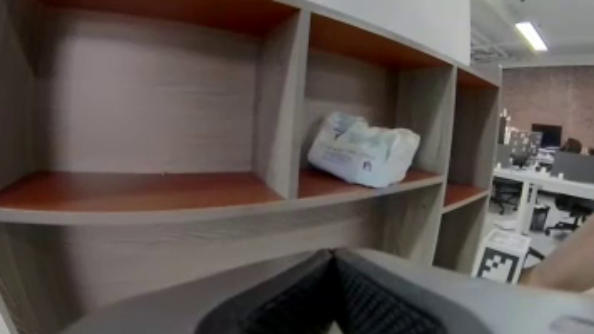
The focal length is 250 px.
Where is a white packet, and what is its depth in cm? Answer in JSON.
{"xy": [364, 149], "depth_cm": 34.2}
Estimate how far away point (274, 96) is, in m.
0.294
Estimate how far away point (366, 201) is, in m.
0.507
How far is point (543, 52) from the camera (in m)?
3.815
